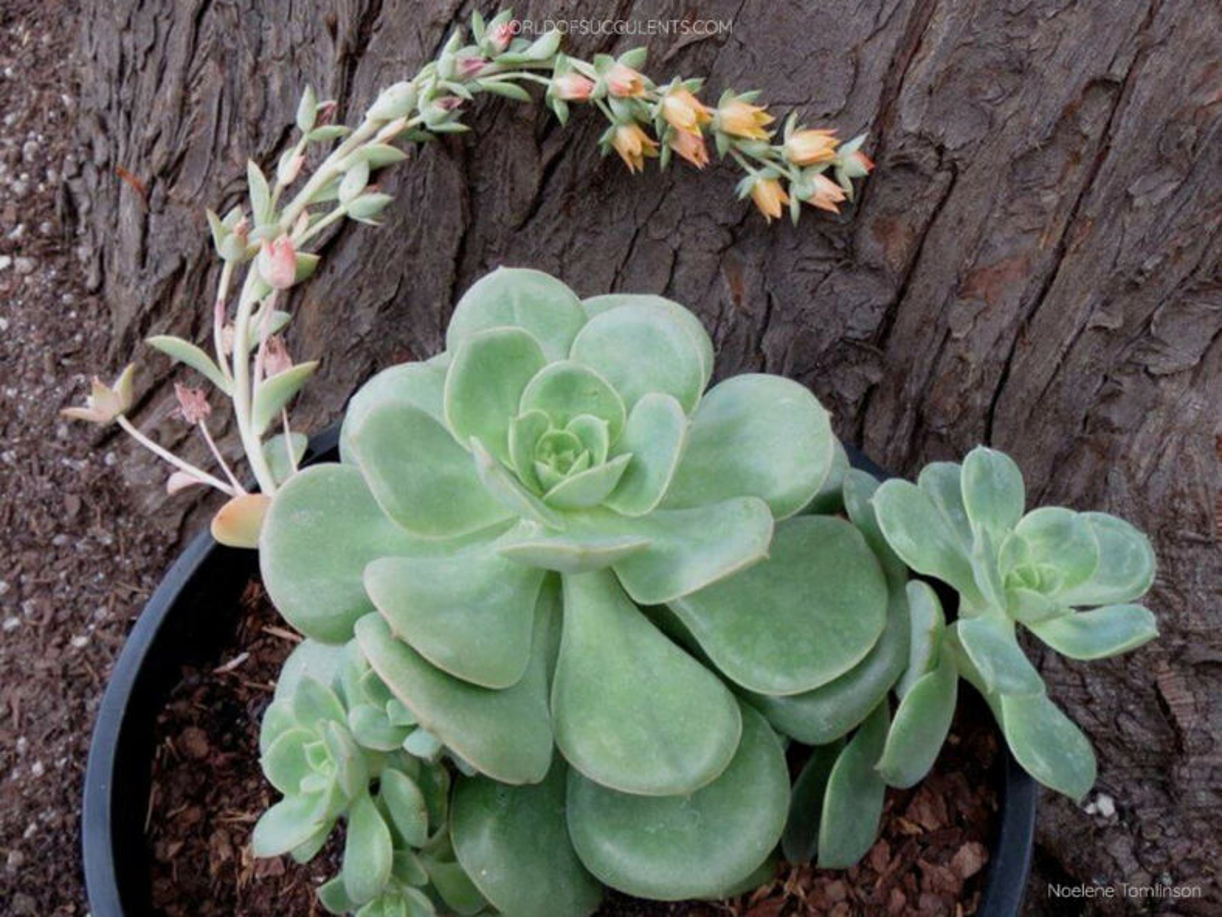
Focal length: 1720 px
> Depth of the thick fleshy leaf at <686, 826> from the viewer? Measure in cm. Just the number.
46.0
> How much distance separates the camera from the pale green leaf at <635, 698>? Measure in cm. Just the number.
45.0
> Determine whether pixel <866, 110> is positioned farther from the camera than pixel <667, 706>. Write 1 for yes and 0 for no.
1
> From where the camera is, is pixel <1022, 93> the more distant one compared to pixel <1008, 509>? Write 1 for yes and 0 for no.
1
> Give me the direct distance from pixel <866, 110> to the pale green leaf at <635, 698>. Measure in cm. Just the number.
22.4
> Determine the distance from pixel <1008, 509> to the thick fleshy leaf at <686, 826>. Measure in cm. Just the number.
12.4
